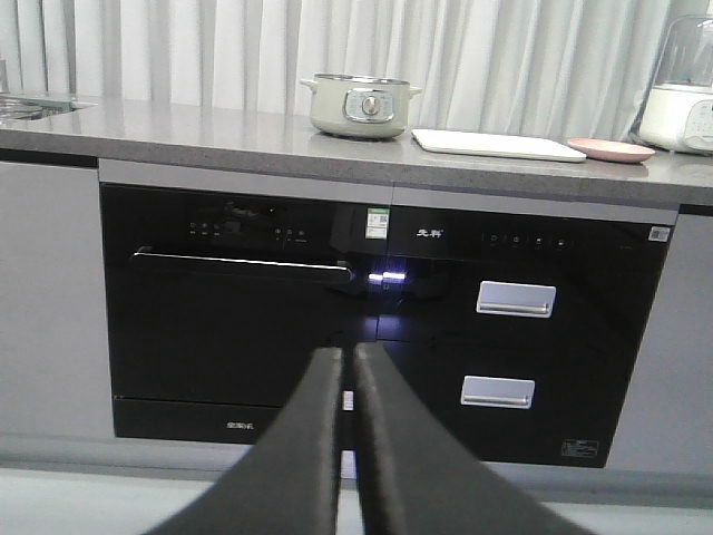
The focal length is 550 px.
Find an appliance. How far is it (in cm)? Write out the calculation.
Pixel: (508, 317)
Edges: (108, 309), (637, 348)
Size in pixels = sqrt((637 - 108)**2 + (348 - 309)**2) = 530 px
Physical size ~ 118.2 cm
Distance from the camera = focal length * physical size / size in pixels = 550 * 118.2 / 530 = 122.7 cm
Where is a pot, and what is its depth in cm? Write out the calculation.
Pixel: (352, 106)
Edges: (311, 103), (406, 109)
Size in pixels = sqrt((406 - 311)**2 + (109 - 103)**2) = 95 px
Physical size ~ 23.2 cm
Distance from the camera = focal length * physical size / size in pixels = 550 * 23.2 / 95 = 134.3 cm
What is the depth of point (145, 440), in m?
1.329
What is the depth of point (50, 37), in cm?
163.5
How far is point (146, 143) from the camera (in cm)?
109.0
